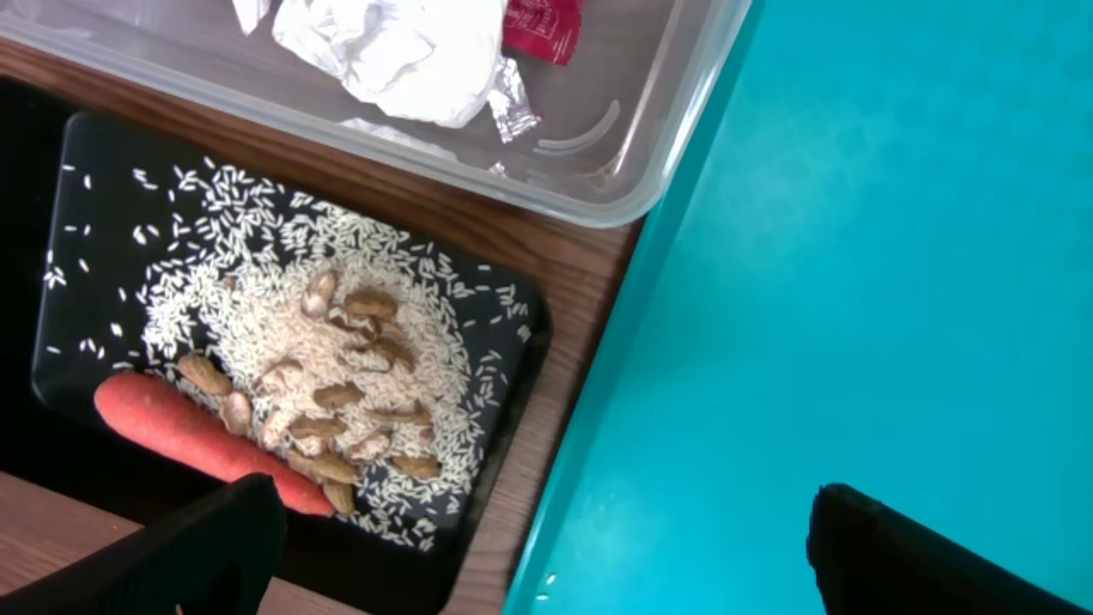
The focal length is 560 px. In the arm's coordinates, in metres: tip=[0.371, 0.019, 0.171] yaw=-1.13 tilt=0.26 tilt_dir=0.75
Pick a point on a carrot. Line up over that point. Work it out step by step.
Carrot: at (146, 410)
Going straight down, the gripper lands at: (577, 304)
Gap right in the image ≈ -0.217 m
Gap up in the image ≈ -0.056 m
Image right, in the arm's axes = (cos(yaw), sin(yaw)) = (cos(-1.13), sin(-1.13)) = (0.427, -0.904)
Image up, in the arm's axes = (-sin(yaw), cos(yaw)) = (0.904, 0.427)
Move = gap right × image right + gap up × image up = -0.217 × (0.427, -0.904) + (-0.056) × (0.904, 0.427) = (-0.143, 0.172) m
New position = tip + move = (0.371, 0.019) + (-0.143, 0.172) = (0.228, 0.191) m
Distance to move = √((-0.143)² + 0.172²) = 0.224 m
Lined up already (within 0.02 m)? 0.224 ≥ 0.02, so no
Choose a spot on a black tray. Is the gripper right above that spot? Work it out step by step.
Black tray: at (385, 578)
Going straight down, the gripper lands at: (577, 304)
Gap right in the image ≈ -0.099 m
Gap up in the image ≈ -0.149 m
Image right, in the arm's axes = (cos(yaw), sin(yaw)) = (cos(-1.13), sin(-1.13)) = (0.427, -0.904)
Image up, in the arm's axes = (-sin(yaw), cos(yaw)) = (0.904, 0.427)
Move = gap right × image right + gap up × image up = -0.099 × (0.427, -0.904) + (-0.149) × (0.904, 0.427) = (-0.177, 0.026) m
New position = tip + move = (0.371, 0.019) + (-0.177, 0.026) = (0.194, 0.045) m
Distance to move = √((-0.177)² + 0.026²) = 0.179 m
Lined up (within 0.02 m)? 0.179 ≥ 0.02, so no
